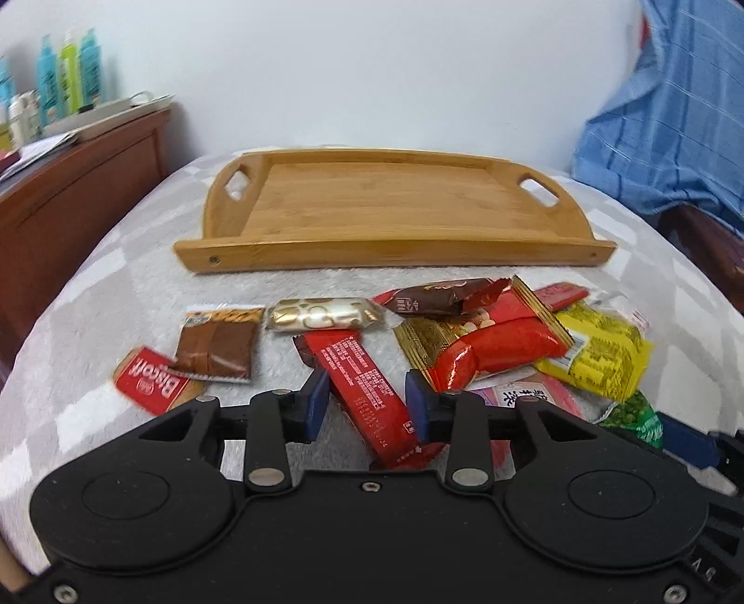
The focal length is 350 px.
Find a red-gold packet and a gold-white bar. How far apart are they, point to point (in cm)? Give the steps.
Red-gold packet: at (493, 349), depth ≈ 16.6 cm
Gold-white bar: at (321, 316), depth ≈ 19.6 cm
Difference in the image plane ≈ 9.2 cm
Depth difference = 19.6 - 16.6 = 3.0 cm
Distance = √(difference in the image plane² + depth difference²) = √(9.2² + 3.0²) = 9.7 cm
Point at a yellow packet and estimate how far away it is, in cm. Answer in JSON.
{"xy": [599, 357], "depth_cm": 16.2}
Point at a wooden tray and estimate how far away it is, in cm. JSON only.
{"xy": [395, 254], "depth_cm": 24.9}
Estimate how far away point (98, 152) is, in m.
0.324
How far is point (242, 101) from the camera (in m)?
0.581
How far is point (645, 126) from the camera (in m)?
0.542
